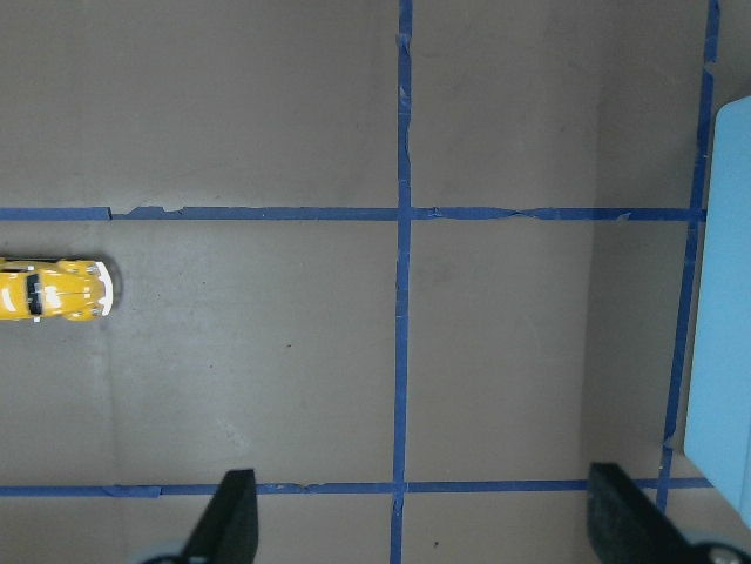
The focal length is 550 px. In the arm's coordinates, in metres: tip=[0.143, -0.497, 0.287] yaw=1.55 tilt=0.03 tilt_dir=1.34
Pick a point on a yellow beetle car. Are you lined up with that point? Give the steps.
Yellow beetle car: at (40, 288)
Spot straight below the gripper: (381, 310)
Offset right in the picture ~ -0.259 m
Offset up in the picture ~ 0.028 m
Picture right, in the arm's axes = (cos(yaw), sin(yaw)) = (cos(1.55), sin(1.55)) = (0.021, 1.000)
Picture up, in the arm's axes = (-sin(yaw), cos(yaw)) = (-1.000, 0.021)
Move = offset right * picture right + offset up * picture up = -0.259 * (0.021, 1.000) + 0.028 * (-1.000, 0.021) = (-0.033, -0.258) m
Goal = tip + move = (0.143, -0.497) + (-0.033, -0.258) = (0.110, -0.755) m
Distance to move = sqrt((-0.033)**2 + (-0.258)**2) = 0.260 m
Lined up (within 0.02 m)? 0.260 >= 0.02, so no
